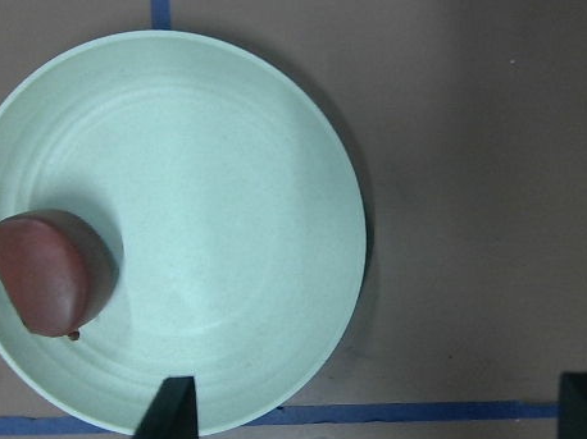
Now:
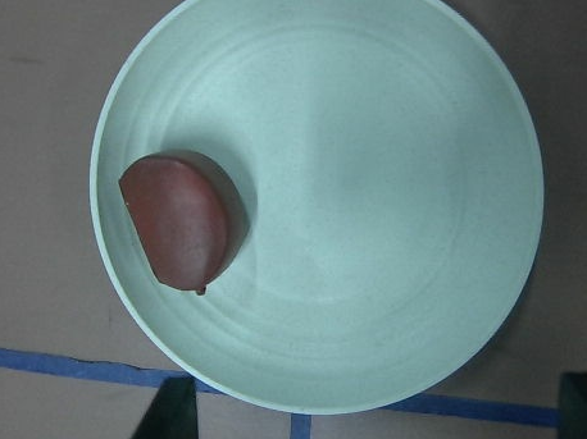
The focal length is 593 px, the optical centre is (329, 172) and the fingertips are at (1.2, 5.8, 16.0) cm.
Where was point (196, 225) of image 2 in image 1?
[57, 275]
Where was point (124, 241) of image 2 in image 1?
[0, 299]
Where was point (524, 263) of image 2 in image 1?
[357, 274]
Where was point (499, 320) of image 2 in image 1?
[343, 327]
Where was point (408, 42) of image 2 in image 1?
[237, 91]
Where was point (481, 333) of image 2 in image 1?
[330, 341]
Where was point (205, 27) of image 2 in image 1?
[54, 97]
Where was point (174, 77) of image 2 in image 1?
[33, 144]
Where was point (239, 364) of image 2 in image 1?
[121, 401]
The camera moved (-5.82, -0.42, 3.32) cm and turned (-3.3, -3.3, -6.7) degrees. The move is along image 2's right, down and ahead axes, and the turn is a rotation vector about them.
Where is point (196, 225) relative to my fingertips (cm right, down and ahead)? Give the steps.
Same point in image 1: (57, 275)
Lens distortion: small
Corrected for the turn = (57, 275) rotated by (3.3, 3.3, 6.7) degrees = (91, 209)
Parallax in x = 91 - 196 = -105 px
Pixels from centre = 91 - 329 = -238 px
Depth = (focal length * move right - pixels from centre * move ahead) / parallax = (593 * (-5.82) - (-238) * 3.32) / (-105) = (-3451.26 - (-790.16)) / (-105) = -2661.1 / (-105) = 25.3 cm
Right of the camera = (x - centre x) * depth / focal length = (196 - 329) * 25.3 / 593 = -5.7 cm
Down from the camera = (y - centre y) * depth / focal length = (225 - 172) * 25.3 / 593 = 2.3 cm
From the fingertips = (right, down, depth) - fingertips = (-5.7, 2.3, 25.3) - (1.2, 5.8, 16.0) = (-6.9, -3.5, 9.3) cm
Between the fingers? no
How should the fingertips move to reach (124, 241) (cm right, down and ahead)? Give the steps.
Same point in image 1: (0, 299)
Lens distortion: small
Corrected for the turn = (0, 299) rotated by (3.3, 3.3, 6.7) degrees = (36, 225)
Parallax in x = 36 - 124 = -88 px
Pixels from centre = 36 - 329 = -293 px
Depth = (focal length * move right - pixels from centre * move ahead) / parallax = (593 * (-5.82) - (-293) * 3.32) / (-88) = (-3451.26 - (-972.76)) / (-88) = -2478.5 / (-88) = 28.2 cm
Right of the camera = (x - centre x) * depth / focal length = (124 - 329) * 28.2 / 593 = -9.7 cm
Down from the camera = (y - centre y) * depth / focal length = (241 - 172) * 28.2 / 593 = 3.3 cm
From the fingertips = (right, down, depth) - fingertips = (-9.7, 3.3, 28.2) - (1.2, 5.8, 16.0) = (-10.9, -2.5, 12.2) cm
Between the fingers? no
